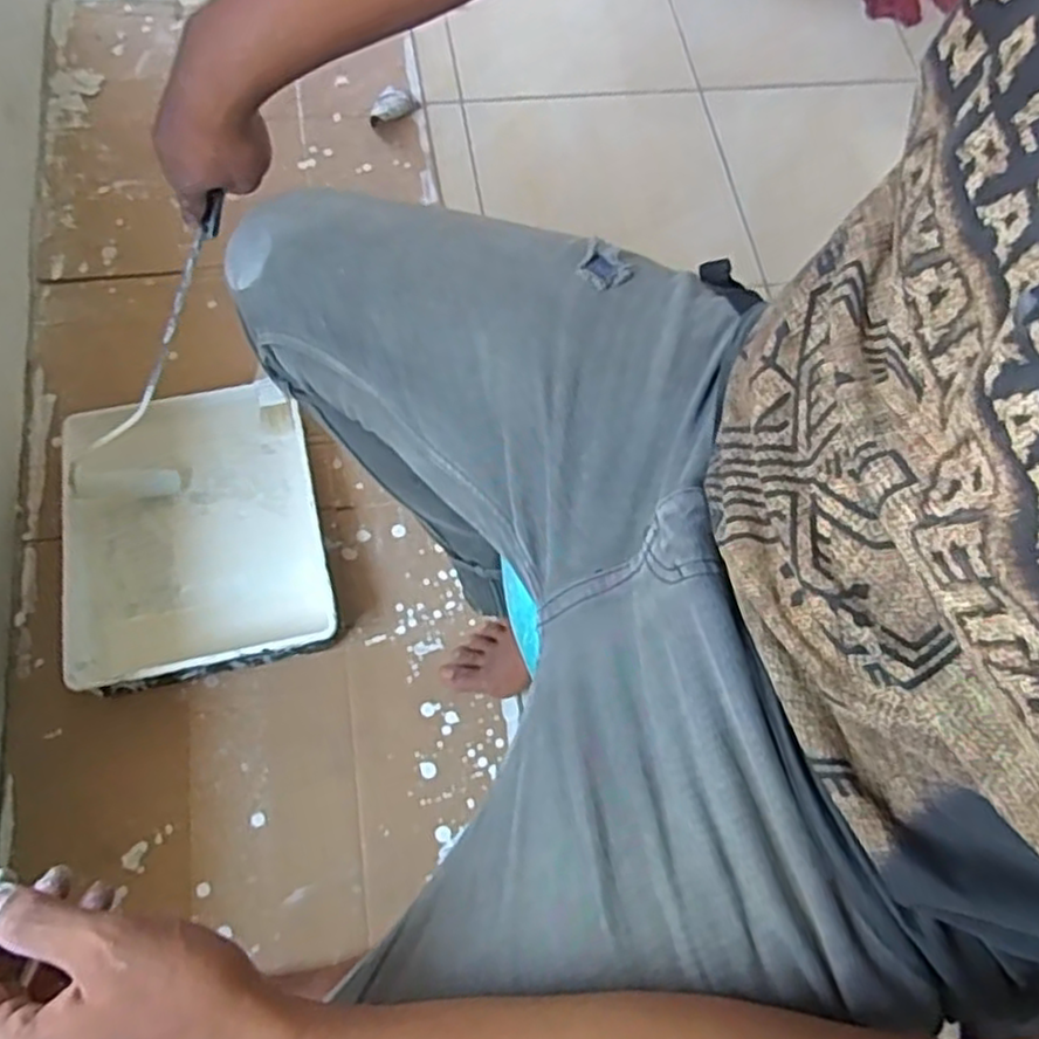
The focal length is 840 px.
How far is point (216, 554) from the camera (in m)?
0.94
